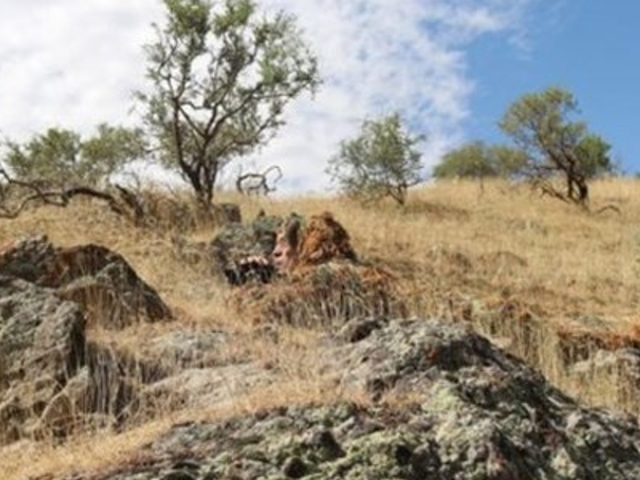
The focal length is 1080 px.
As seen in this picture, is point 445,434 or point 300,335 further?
point 300,335

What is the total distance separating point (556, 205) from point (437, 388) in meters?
22.8

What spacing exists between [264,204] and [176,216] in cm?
533

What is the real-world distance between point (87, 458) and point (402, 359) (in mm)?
1552

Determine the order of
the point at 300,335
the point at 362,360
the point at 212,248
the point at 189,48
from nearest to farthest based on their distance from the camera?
the point at 362,360 < the point at 300,335 < the point at 212,248 < the point at 189,48

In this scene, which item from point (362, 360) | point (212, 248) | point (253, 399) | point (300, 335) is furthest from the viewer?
point (212, 248)

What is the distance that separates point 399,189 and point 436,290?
49.8 feet

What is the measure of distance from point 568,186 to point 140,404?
905 inches

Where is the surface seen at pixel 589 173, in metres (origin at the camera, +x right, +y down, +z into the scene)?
(9.13, -2.26, 37.60)

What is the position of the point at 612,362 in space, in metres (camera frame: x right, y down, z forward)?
(1.99, 0.84, 7.60)

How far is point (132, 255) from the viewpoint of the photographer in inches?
548

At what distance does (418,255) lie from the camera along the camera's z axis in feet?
54.9

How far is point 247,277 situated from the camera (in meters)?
11.8

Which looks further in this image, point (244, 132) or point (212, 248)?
point (244, 132)

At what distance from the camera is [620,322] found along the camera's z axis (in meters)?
11.5

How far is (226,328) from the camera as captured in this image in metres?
7.41

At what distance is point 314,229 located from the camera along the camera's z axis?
12160 mm

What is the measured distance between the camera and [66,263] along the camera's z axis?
9164 millimetres

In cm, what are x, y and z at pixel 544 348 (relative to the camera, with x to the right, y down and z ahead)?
(166, 80, 819)

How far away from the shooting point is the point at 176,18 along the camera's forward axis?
20.5 m

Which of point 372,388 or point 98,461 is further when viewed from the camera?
point 372,388

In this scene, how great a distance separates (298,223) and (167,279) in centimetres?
186

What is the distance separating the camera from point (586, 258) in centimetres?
1778
